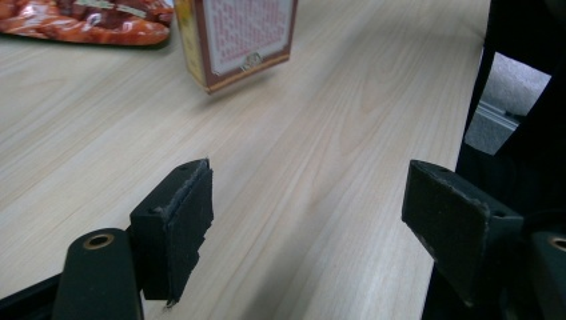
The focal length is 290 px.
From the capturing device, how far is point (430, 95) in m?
0.223

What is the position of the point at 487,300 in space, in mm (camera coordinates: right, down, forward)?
(49, 33, 67)

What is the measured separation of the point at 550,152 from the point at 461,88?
15.6cm

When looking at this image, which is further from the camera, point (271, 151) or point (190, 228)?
point (271, 151)

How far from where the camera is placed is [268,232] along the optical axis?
144mm

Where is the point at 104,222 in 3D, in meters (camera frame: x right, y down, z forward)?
(-0.082, 0.029, 0.133)

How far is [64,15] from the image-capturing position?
19.3 cm

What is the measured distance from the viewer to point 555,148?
294mm

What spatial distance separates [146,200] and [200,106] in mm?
119

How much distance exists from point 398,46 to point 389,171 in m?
0.136

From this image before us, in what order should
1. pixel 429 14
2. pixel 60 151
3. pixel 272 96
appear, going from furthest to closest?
pixel 429 14 → pixel 272 96 → pixel 60 151

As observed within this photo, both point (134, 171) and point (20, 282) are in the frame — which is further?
point (134, 171)

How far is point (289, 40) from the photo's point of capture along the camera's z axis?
17.7 cm

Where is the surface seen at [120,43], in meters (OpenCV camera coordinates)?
(-0.107, -0.077, 0.191)

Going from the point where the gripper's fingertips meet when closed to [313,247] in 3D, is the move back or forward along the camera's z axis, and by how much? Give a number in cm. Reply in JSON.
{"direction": "forward", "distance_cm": 3.0}

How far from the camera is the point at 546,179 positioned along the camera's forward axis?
11.38 inches

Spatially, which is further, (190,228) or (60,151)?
(60,151)

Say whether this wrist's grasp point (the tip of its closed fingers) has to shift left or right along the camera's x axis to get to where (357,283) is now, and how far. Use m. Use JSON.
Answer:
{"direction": "right", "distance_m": 0.025}

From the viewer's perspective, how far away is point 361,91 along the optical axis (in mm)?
212

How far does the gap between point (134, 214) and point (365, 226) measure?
0.394 ft

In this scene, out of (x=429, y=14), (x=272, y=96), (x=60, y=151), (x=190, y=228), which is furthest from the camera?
(x=429, y=14)

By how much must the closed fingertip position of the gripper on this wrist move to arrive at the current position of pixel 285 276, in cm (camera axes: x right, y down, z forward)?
(-0.9, 4.8, 2.1)

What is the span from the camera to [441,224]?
7.9 centimetres

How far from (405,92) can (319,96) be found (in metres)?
0.070

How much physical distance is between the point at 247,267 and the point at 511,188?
291 millimetres

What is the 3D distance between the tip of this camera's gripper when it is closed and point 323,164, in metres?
0.060

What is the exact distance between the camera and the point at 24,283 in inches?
4.55
